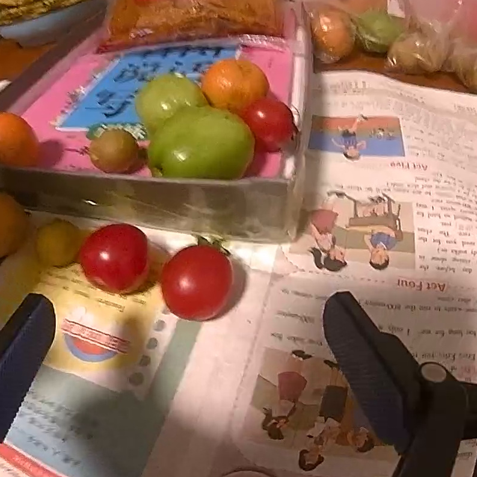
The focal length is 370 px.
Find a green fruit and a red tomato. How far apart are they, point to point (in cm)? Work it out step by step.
Green fruit: pixel (203, 142), depth: about 16.1 cm
Red tomato: pixel (113, 256), depth: about 14.9 cm
Offset in the image plane: about 6.1 cm
Depth offset = 16.1 - 14.9 = 1.2 cm
Straight-line distance = sqrt(offset in the image plane^2 + depth offset^2) = sqrt(6.1^2 + 1.2^2) = 6.2 cm
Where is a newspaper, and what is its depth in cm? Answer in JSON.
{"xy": [160, 435], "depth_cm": 11.6}
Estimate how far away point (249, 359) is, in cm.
13.4
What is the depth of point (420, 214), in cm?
16.5
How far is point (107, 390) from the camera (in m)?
0.131
